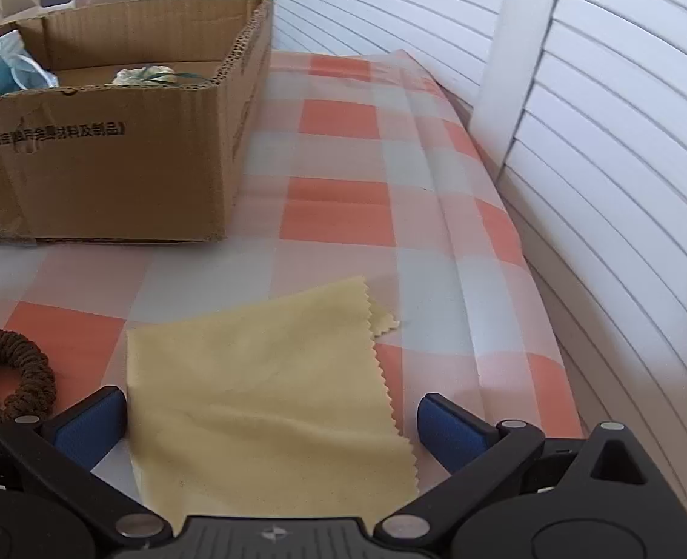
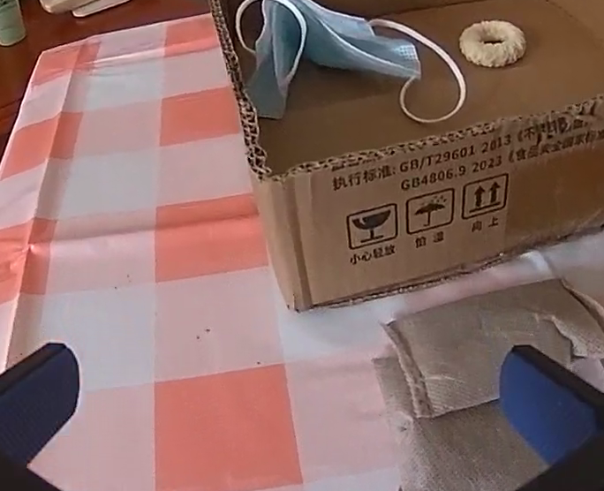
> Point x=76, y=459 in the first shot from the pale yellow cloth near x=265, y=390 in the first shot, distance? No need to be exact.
3 inches
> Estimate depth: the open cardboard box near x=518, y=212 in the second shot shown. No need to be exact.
11 inches
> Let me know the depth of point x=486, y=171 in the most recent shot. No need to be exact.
10 inches
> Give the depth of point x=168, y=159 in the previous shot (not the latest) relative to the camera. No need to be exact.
6 inches
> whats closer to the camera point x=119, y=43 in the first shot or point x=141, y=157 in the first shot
point x=141, y=157 in the first shot
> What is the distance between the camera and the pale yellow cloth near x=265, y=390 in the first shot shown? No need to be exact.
6 inches
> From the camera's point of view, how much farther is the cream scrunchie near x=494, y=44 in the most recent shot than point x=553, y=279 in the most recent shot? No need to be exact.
5 inches
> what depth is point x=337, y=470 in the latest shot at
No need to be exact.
9 inches
